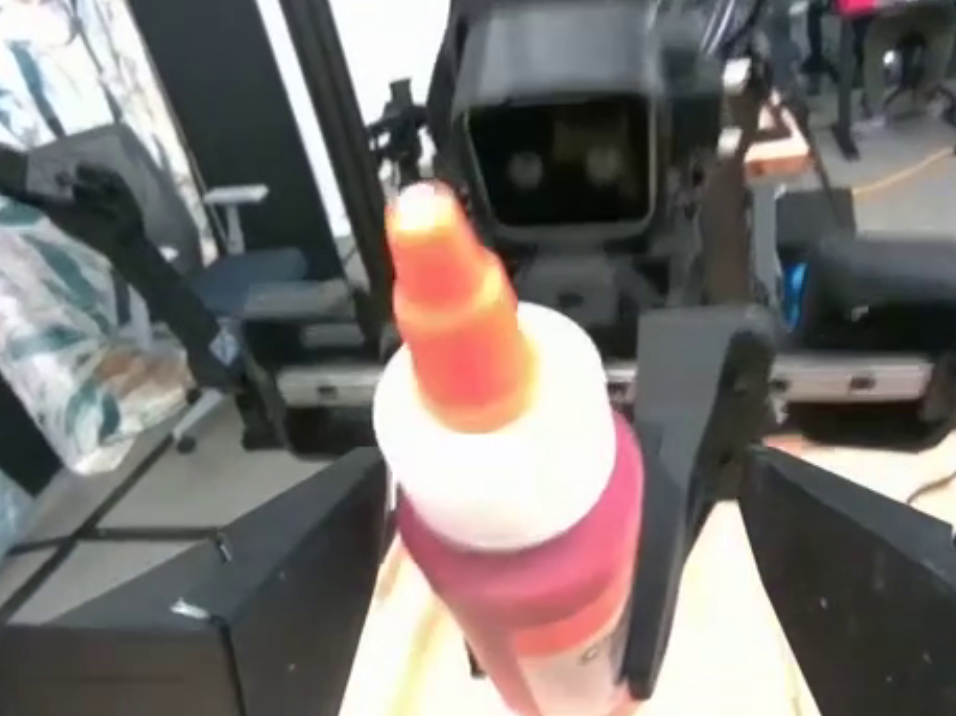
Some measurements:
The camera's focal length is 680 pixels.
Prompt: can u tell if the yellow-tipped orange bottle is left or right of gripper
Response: left

